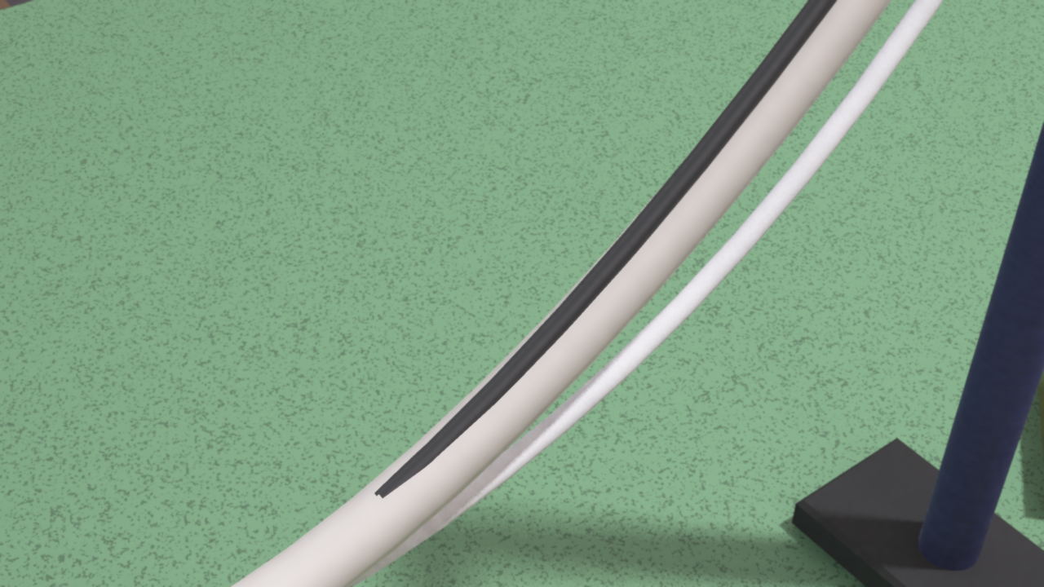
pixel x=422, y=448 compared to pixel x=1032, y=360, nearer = pixel x=422, y=448
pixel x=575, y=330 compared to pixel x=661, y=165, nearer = pixel x=575, y=330
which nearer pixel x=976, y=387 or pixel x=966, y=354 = pixel x=976, y=387
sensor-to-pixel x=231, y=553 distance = 53.9 centimetres
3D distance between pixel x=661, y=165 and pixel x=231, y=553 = 29.9 centimetres
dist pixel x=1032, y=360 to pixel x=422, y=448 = 23.5 centimetres
